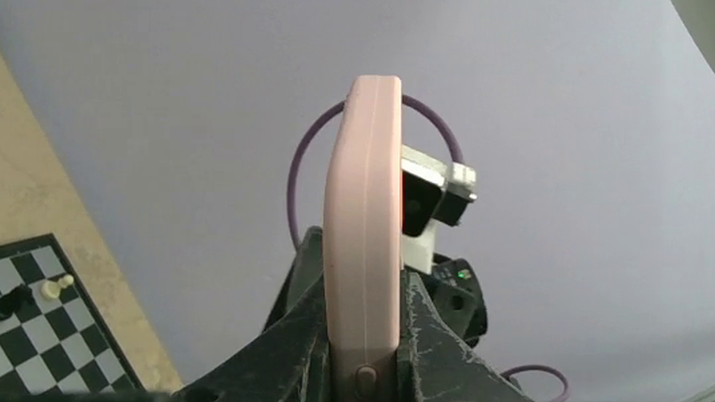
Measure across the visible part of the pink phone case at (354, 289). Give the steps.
Physical size: about 1.2 cm
Endpoints: (325, 289), (398, 289)
Apparent size = 398 - 325 = 73 px
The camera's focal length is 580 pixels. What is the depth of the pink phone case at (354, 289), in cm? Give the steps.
Depth = focal length * physical size / apparent size = 580 * 1.2 / 73 = 9.5 cm
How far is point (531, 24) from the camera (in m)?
0.848
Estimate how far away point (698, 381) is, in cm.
82.3
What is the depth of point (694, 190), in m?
0.837
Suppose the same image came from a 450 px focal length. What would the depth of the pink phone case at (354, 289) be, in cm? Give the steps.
Depth = focal length * physical size / apparent size = 450 * 1.2 / 73 = 7.4 cm
